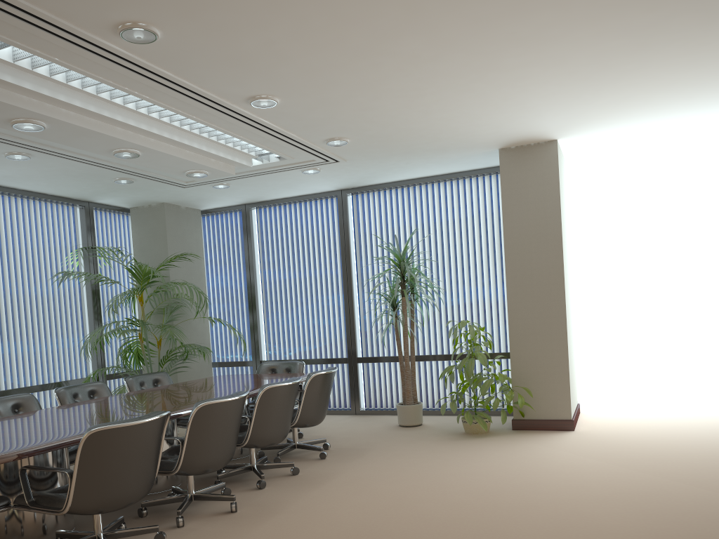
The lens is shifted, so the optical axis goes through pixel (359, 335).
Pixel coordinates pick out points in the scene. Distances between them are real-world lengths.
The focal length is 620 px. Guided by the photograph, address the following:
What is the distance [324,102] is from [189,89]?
3.43 ft

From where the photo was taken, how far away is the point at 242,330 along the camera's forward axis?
29.9ft

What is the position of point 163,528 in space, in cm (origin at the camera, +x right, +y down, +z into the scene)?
(-134, 132, 423)

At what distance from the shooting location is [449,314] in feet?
26.1

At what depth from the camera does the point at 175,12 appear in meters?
3.28

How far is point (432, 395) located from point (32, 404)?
4.67m

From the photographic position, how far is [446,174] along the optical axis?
25.4 ft

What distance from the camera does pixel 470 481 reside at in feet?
16.0

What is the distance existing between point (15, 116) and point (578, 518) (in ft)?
14.9

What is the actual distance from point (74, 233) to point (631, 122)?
6635 mm

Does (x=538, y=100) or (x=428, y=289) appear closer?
(x=538, y=100)

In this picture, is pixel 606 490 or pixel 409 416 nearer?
pixel 606 490

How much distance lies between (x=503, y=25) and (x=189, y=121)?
8.92 feet

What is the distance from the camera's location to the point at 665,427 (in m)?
6.38

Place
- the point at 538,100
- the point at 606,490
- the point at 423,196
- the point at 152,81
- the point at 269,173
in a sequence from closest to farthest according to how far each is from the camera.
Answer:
the point at 152,81 < the point at 606,490 < the point at 538,100 < the point at 269,173 < the point at 423,196

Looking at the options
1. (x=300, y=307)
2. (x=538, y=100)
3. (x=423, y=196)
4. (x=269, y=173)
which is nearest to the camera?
(x=538, y=100)

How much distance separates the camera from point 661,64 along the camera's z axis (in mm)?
4493

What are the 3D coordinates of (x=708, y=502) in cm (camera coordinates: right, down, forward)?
(229, 110, 407)

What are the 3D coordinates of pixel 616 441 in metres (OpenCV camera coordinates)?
(2.46, 1.01, 5.93)

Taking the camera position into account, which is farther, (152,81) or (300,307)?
(300,307)

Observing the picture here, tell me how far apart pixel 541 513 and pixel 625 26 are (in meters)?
3.11

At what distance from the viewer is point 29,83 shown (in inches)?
155

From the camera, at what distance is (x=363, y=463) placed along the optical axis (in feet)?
18.7
